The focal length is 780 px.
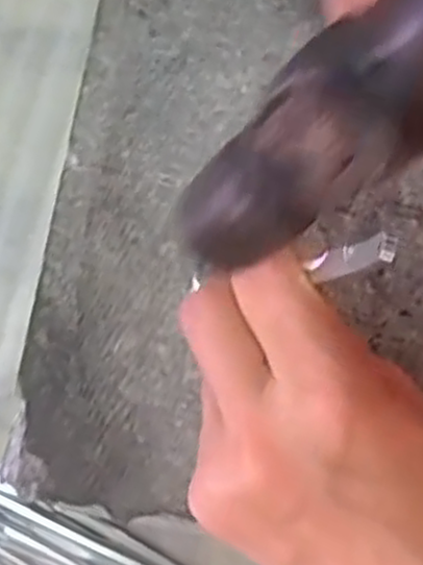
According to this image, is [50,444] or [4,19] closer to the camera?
[50,444]

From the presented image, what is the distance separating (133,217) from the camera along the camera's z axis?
0.973ft

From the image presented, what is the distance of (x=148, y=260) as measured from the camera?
29.5 cm

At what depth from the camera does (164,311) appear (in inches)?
11.56

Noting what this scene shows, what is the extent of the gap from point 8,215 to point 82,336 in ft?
0.287

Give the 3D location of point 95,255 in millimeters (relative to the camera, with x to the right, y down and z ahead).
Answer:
(-44, -10, 292)

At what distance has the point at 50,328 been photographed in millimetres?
286

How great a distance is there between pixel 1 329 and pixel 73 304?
6.9 centimetres

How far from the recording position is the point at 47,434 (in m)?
0.281

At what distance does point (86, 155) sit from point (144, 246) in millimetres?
43

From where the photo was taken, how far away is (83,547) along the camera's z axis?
0.322 m

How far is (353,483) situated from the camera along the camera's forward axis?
0.205 metres

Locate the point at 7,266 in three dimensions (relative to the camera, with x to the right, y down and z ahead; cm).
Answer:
(-9.1, -0.7, 34.4)

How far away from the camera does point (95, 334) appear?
288 mm

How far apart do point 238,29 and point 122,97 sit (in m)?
0.056

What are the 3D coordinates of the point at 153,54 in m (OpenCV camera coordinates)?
(-0.023, -0.092, 0.308)

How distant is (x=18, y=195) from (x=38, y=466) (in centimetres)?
12.6

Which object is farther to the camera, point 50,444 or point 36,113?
point 36,113

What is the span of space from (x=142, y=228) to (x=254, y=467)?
0.387 feet

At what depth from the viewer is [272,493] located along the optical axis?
0.208 meters
